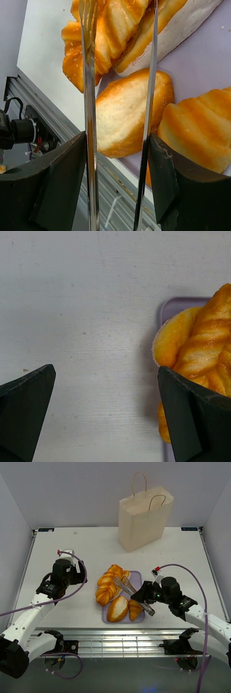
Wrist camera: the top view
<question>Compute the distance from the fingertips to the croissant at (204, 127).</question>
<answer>My estimate: 8 centimeters.</answer>
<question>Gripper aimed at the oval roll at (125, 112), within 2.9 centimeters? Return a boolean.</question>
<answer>False</answer>
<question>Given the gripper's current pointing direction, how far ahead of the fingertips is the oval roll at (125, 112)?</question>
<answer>Roughly 6 centimeters ahead of the tips.</answer>
